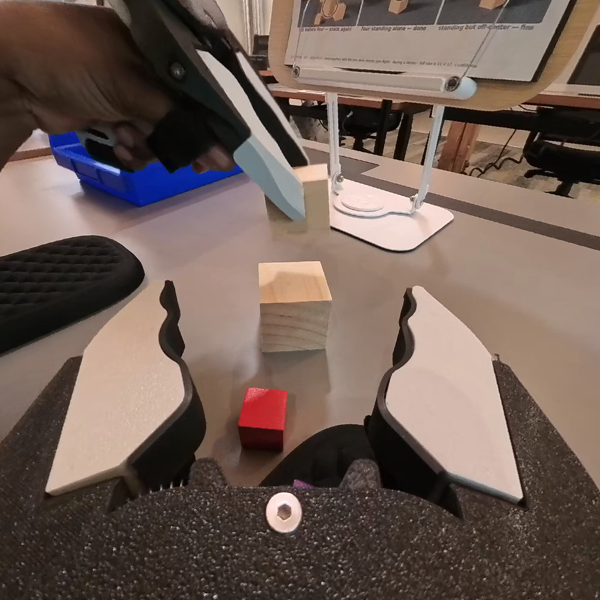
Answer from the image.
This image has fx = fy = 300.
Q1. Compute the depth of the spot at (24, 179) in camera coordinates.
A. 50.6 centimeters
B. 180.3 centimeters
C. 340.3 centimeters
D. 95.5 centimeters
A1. A. 50.6 centimeters

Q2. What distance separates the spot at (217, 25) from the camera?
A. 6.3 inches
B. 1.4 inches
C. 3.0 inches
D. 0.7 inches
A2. A. 6.3 inches

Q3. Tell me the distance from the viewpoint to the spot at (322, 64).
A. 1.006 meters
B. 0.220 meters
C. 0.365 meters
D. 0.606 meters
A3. C. 0.365 meters

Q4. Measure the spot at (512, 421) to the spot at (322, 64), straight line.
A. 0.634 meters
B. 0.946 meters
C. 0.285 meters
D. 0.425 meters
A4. D. 0.425 meters

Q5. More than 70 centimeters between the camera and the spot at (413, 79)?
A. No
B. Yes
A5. A. No

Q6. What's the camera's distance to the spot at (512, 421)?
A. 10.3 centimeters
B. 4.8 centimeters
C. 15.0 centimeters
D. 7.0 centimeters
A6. D. 7.0 centimeters

